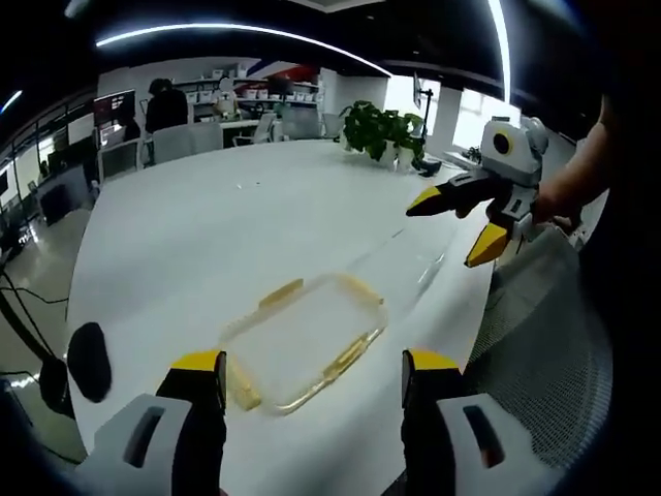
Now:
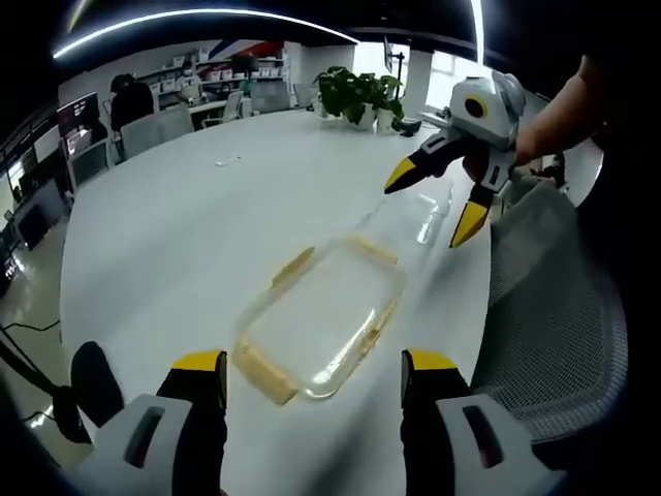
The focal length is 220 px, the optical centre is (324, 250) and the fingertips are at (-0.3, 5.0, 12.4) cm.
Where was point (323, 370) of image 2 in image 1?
[289, 387]
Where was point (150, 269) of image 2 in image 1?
[159, 272]
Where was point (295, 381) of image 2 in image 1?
[260, 392]
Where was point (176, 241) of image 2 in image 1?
[187, 251]
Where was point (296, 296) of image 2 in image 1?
[280, 320]
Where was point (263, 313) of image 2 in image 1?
[247, 331]
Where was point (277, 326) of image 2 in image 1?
[256, 343]
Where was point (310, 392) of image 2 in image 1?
[273, 404]
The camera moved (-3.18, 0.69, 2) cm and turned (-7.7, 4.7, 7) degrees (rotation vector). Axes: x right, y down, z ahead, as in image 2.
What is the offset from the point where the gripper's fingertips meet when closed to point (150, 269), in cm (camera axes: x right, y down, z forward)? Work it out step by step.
Match in image 1: (159, 272)
Lens distortion: too large to triangulate
Depth by eye ≈ 21.8 cm
Right of the camera ≈ -22.7 cm
Down from the camera ≈ 2.5 cm
From the fingertips = (right, down, depth) - fingertips = (-22.7, 2.5, 21.8) - (-0.3, 5.0, 12.4) = (-22.4, -2.5, 9.4) cm
Is that point where the fingertips would close? no
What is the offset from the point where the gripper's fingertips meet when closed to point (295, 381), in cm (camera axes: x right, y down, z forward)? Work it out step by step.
Match in image 1: (260, 392)
Lens distortion: too large to triangulate
Depth by eye ≈ 15.2 cm
Right of the camera ≈ -2.3 cm
Down from the camera ≈ 10.5 cm
From the fingertips = (right, down, depth) - fingertips = (-2.3, 10.5, 15.2) - (-0.3, 5.0, 12.4) = (-2.0, 5.5, 2.8) cm
Is that point where the fingertips would close? no
